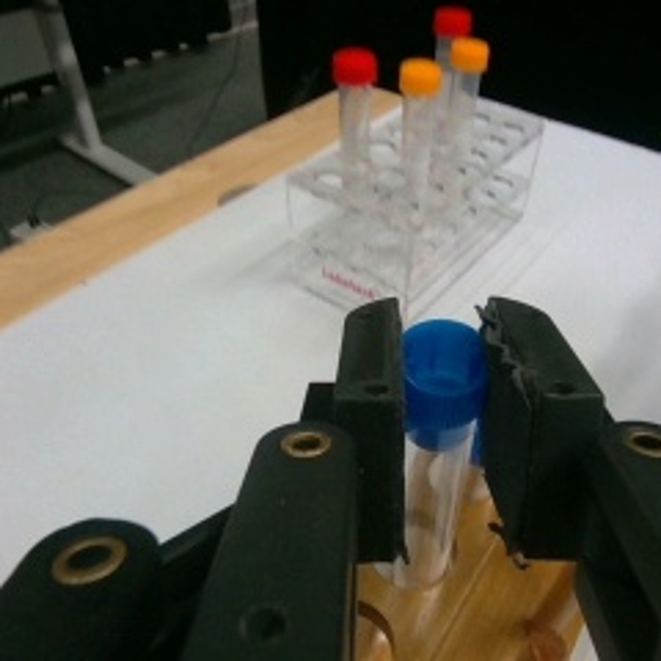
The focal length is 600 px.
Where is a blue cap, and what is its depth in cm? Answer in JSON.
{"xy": [444, 356], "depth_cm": 9.2}
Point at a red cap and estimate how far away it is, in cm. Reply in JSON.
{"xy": [353, 61], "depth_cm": 29.0}
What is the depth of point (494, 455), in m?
0.090
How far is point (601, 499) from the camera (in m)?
0.070
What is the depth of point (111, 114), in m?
1.943
